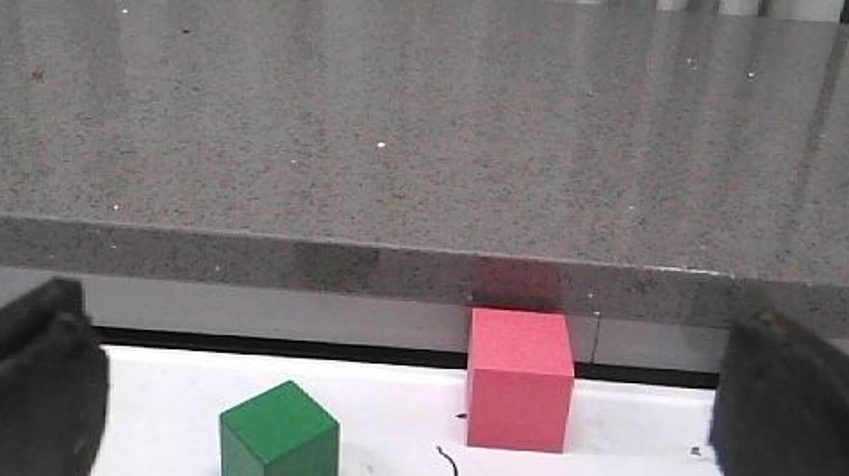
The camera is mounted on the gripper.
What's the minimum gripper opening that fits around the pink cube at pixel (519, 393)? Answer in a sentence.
I'd estimate 0.061 metres.
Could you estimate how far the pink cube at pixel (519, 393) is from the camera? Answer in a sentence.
It's 0.514 metres away.
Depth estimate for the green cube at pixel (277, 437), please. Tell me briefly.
Approximately 0.464 metres.
